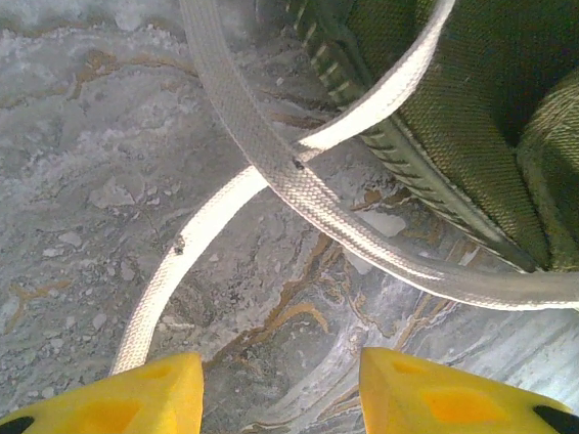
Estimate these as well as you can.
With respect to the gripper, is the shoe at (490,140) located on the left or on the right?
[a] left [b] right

b

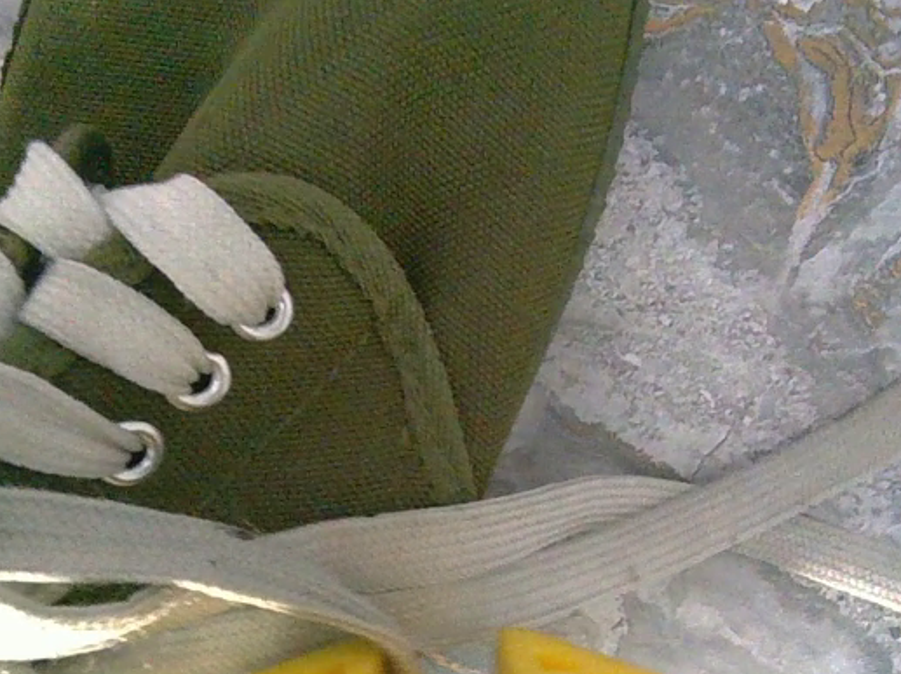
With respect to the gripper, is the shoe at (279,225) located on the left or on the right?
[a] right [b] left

b

